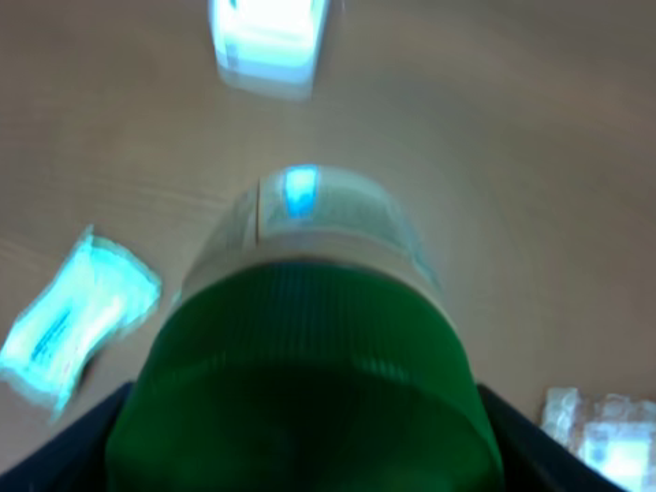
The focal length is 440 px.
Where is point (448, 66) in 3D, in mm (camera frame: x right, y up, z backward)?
(125, 186, -461)

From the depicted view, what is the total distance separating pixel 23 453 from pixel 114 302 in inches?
5.50

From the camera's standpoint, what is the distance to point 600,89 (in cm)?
47.3

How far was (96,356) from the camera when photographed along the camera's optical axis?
0.366 m

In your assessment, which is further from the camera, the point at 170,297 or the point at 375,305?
the point at 170,297

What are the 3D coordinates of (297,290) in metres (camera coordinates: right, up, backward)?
(-0.005, -0.007, -0.072)

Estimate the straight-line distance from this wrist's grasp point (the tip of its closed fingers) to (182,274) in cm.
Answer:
31.9

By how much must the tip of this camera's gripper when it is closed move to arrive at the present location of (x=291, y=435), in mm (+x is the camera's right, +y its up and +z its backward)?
(-1, 9, 35)

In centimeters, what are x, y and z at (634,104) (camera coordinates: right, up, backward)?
(32.1, 14.8, -47.3)

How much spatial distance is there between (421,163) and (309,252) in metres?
0.373

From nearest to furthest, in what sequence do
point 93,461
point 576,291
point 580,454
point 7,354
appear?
point 93,461, point 7,354, point 580,454, point 576,291

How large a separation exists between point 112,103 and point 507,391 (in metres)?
0.452

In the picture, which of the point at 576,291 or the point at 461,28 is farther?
the point at 461,28

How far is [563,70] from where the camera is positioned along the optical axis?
47.3 cm

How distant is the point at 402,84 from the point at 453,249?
0.175 m

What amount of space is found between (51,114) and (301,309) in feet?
1.467

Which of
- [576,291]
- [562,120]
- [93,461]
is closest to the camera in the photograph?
[93,461]

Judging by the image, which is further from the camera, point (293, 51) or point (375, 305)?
point (293, 51)

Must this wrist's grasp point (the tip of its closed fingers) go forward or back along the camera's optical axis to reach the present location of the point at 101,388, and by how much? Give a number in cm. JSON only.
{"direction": "forward", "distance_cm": 26.7}

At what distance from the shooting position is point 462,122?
44.9cm

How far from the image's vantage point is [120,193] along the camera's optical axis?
0.398 meters

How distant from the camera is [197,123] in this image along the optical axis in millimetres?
419

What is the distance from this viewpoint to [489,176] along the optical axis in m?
0.439

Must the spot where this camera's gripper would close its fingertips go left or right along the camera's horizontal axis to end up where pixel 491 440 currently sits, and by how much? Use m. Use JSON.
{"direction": "right", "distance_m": 0.029}

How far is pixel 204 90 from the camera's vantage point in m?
0.427

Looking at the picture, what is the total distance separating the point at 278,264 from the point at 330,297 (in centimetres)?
1.3

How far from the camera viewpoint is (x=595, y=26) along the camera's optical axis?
1.606 feet
